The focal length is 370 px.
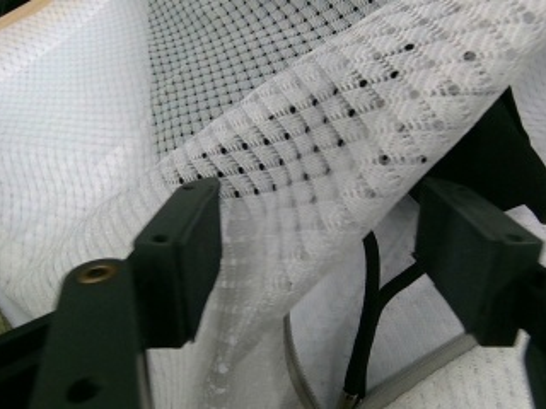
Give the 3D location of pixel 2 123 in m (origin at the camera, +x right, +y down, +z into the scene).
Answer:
(-0.180, -0.054, 0.258)

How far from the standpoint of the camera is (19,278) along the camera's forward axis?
0.196 meters

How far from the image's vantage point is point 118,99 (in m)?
0.251

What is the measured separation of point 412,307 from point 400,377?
28 mm

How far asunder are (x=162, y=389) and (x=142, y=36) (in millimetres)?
243

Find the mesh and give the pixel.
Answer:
(336,144)

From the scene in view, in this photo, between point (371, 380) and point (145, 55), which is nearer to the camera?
point (371, 380)

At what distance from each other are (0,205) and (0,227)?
16 millimetres

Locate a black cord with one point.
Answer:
(371, 341)

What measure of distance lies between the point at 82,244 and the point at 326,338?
0.424ft

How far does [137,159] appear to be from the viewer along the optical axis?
0.730ft

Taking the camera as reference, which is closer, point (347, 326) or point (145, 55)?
point (347, 326)

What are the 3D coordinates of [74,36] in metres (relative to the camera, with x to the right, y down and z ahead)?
(-0.152, -0.130, 0.294)

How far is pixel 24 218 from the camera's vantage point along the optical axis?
0.705 ft

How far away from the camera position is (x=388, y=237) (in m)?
0.168

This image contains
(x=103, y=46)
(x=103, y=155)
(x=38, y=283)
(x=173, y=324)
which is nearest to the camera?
(x=173, y=324)

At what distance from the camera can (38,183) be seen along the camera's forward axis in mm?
226

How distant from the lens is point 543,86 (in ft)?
0.634

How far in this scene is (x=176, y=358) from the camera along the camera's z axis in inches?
5.92
